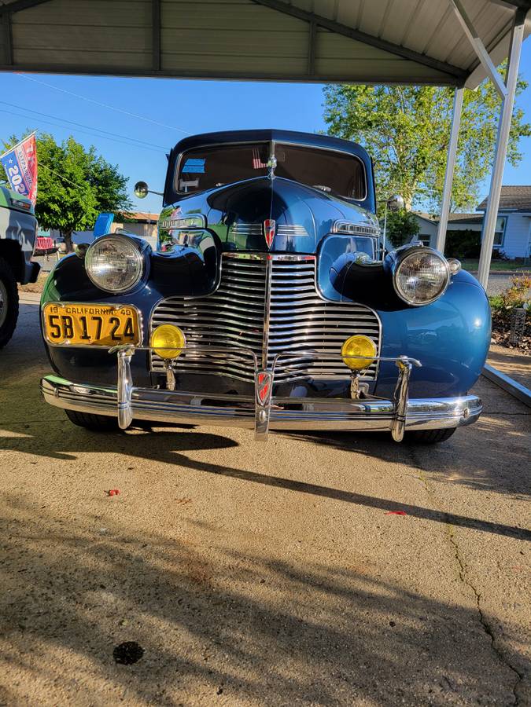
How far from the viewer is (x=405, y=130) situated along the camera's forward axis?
22.6 meters

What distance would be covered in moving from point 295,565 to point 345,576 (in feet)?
0.64

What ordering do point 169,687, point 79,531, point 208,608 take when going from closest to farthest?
point 169,687 → point 208,608 → point 79,531

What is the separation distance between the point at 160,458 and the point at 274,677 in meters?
1.59

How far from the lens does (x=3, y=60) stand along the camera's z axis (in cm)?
717

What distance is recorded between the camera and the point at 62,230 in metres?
30.3

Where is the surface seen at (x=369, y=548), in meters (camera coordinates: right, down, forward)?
(0.43, 0.81, 2.00)

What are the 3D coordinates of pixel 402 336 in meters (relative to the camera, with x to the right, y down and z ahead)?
(0.69, -0.09, 2.41)

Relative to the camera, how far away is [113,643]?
146 cm

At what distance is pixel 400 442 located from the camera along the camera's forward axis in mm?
3162

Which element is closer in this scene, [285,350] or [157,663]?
[157,663]

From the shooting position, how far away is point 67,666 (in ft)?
4.50

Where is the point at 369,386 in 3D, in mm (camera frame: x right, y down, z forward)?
(531, 167, 2457)

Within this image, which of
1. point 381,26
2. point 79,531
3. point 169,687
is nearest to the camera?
point 169,687

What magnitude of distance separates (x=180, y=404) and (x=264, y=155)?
2320 millimetres

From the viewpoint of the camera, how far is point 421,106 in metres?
22.5

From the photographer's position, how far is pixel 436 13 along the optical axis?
19.4 feet

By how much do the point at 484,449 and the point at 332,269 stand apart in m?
1.58

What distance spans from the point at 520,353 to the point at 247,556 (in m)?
5.44

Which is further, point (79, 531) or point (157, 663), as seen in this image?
point (79, 531)

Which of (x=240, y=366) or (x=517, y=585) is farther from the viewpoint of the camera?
(x=240, y=366)

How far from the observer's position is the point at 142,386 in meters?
2.51

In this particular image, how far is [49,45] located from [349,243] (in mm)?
6961
